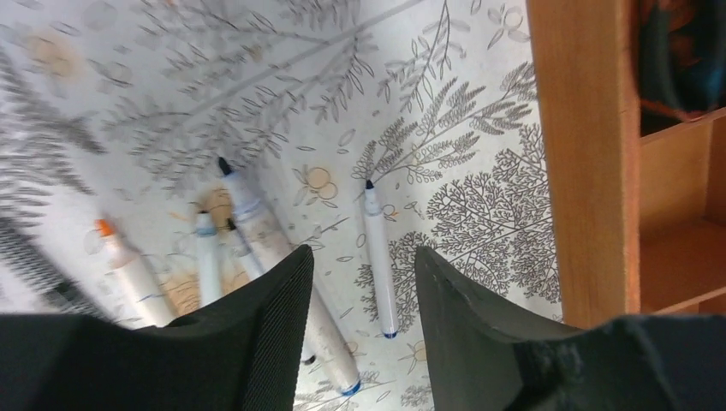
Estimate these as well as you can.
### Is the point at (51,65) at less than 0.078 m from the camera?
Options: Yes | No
No

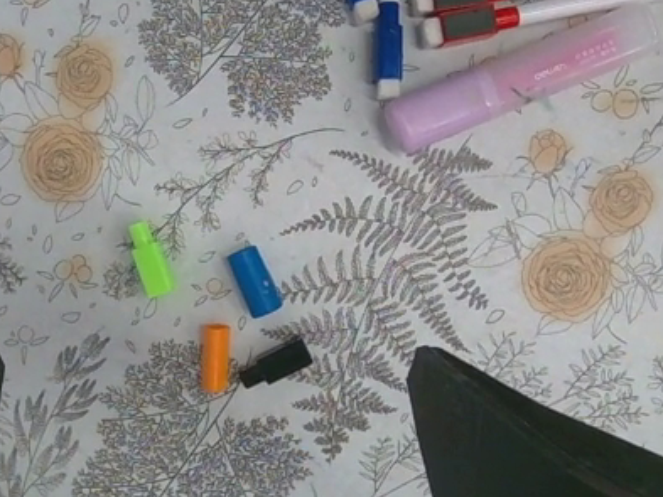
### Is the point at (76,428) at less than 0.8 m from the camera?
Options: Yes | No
Yes

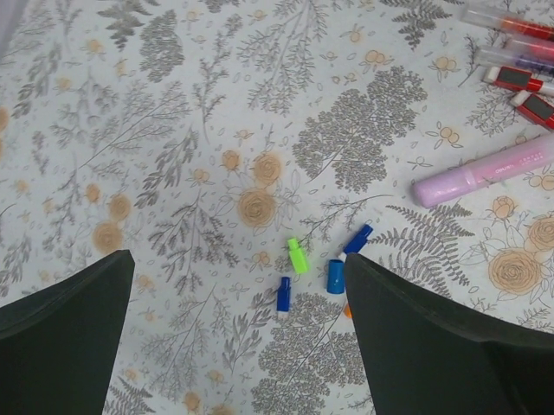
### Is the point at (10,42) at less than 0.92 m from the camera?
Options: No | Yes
Yes

